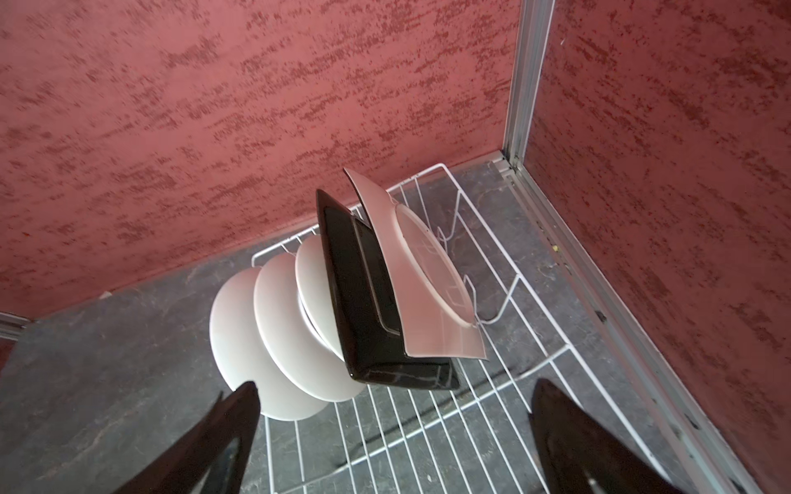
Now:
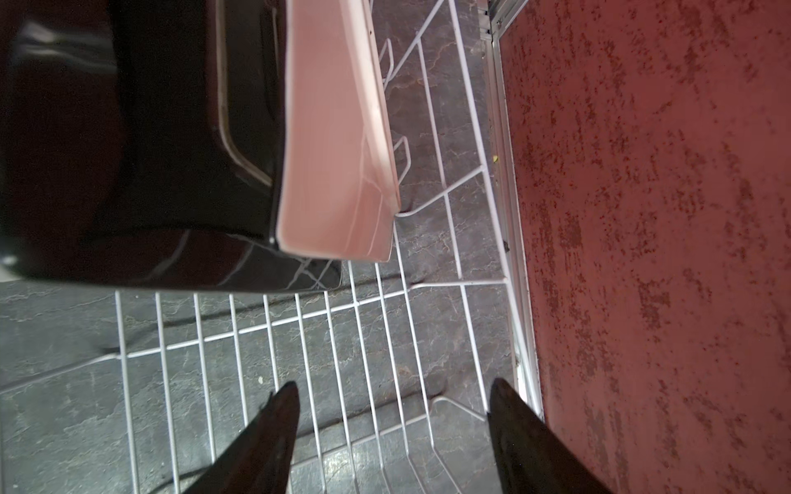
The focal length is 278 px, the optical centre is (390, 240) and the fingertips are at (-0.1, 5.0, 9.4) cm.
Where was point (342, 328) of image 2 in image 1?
[476, 425]
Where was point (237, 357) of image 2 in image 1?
[410, 459]
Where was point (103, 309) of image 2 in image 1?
[333, 438]
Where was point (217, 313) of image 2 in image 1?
[390, 428]
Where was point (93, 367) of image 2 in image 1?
[333, 478]
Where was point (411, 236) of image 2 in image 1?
[505, 335]
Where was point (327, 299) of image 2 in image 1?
[456, 402]
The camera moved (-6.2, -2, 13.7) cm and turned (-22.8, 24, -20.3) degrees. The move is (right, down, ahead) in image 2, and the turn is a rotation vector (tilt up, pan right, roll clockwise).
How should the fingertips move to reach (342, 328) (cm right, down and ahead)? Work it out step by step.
In image 1: (476, 425)
Lens distortion: small, but non-square pixels can throw off triangulation
Depth ≈ 27.0 cm
Right of the camera ≈ -4.7 cm
Down from the camera ≈ 8.0 cm
From the fingertips = (right, down, depth) − fingertips = (-4.7, 8.0, 27.0) − (-0.1, 5.0, 9.4) = (-4.6, 3.0, 17.6) cm
Would closing now pinch that exact spot? no
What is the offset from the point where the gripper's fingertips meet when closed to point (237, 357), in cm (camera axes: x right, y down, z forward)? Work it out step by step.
In image 1: (410, 459)
Lens distortion: small, but non-square pixels can throw off triangulation
Depth ≈ 22.3 cm
Right of the camera ≈ -12.3 cm
Down from the camera ≈ 8.9 cm
From the fingertips = (right, down, depth) − fingertips = (-12.3, 8.9, 22.3) − (-0.1, 5.0, 9.4) = (-12.2, 3.9, 12.9) cm
Would closing now pinch that exact spot? no
